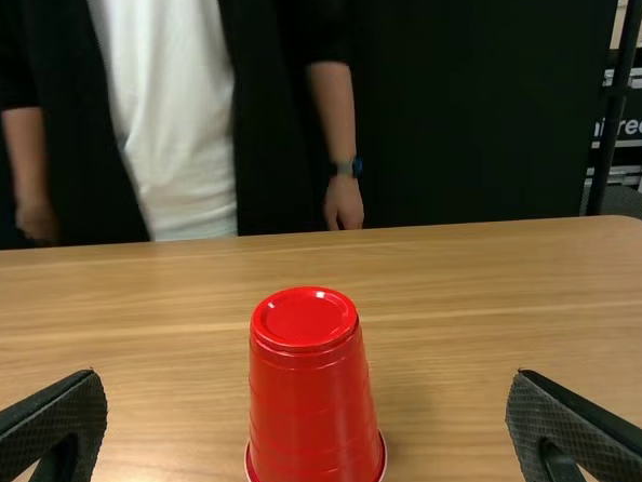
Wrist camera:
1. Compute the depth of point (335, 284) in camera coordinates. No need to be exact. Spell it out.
forty-nine centimetres
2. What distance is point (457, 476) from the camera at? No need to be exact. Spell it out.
twenty-seven centimetres
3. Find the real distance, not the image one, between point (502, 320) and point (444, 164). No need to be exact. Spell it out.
fifty centimetres
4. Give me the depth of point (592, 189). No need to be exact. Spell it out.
one hundred three centimetres
